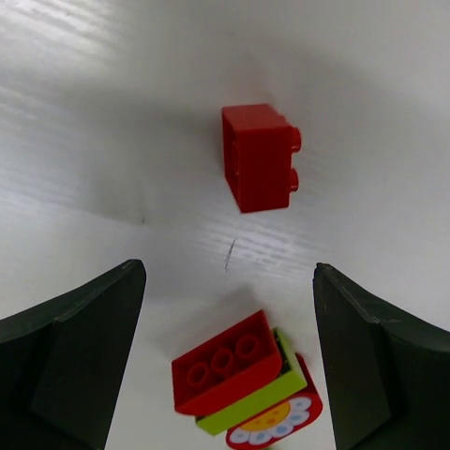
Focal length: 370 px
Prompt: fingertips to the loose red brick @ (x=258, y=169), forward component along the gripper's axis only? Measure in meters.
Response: ~0.015 meters

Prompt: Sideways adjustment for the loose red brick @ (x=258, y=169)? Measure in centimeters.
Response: 1.3 centimeters right

